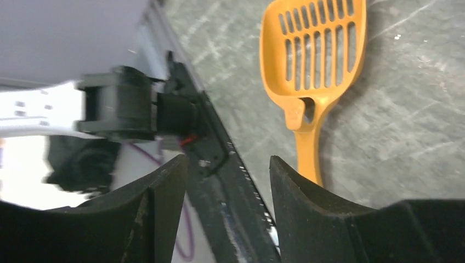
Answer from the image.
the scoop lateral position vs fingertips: Right: 3.2 inches.
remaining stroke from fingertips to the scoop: 5.9 inches.
